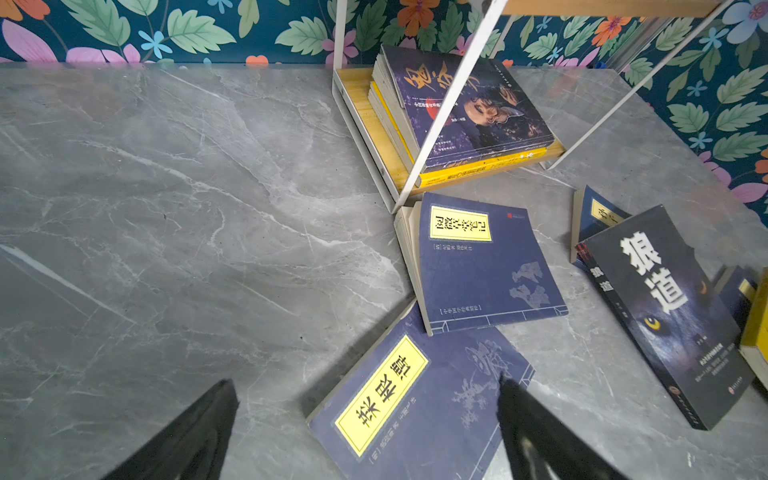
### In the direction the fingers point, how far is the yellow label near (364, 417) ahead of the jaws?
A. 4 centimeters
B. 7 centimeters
B.

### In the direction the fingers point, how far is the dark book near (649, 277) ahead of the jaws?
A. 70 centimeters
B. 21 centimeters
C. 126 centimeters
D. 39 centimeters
B.

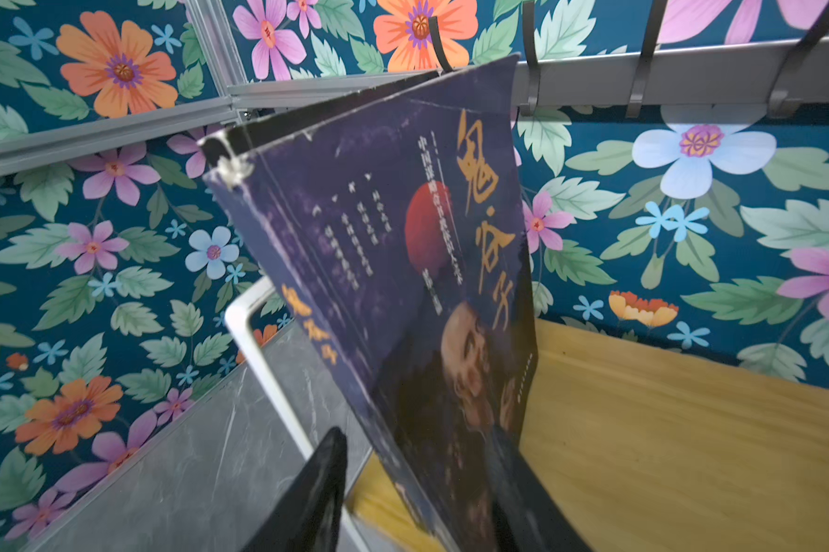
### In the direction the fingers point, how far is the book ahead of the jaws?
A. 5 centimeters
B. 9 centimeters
A.

